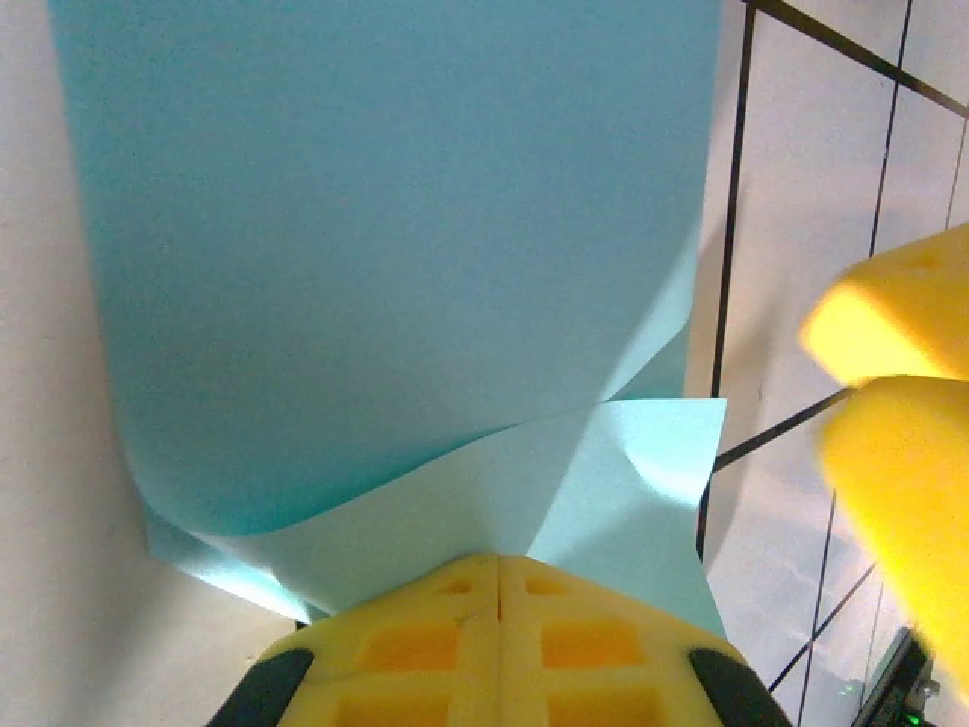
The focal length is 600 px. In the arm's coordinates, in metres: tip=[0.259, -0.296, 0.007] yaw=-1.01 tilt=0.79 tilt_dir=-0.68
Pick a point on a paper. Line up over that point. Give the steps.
Paper: at (409, 258)
Spot straight below the gripper: (485, 582)
Gap right in the image ≈ -0.013 m
Gap up in the image ≈ 0.051 m
Image right, in the arm's axes = (cos(yaw), sin(yaw)) = (cos(-1.01), sin(-1.01)) = (0.532, -0.847)
Image up, in the arm's axes = (-sin(yaw), cos(yaw)) = (0.847, 0.532)
Move = gap right × image right + gap up × image up = -0.013 × (0.532, -0.847) + 0.051 × (0.847, 0.532) = (0.036, 0.038) m
New position = tip + move = (0.259, -0.296) + (0.036, 0.038) = (0.295, -0.258) m
Length of the move = √(0.036² + 0.038²) = 0.052 m
Lined up already (within 0.02 m)? 0.052 ≥ 0.02, so no
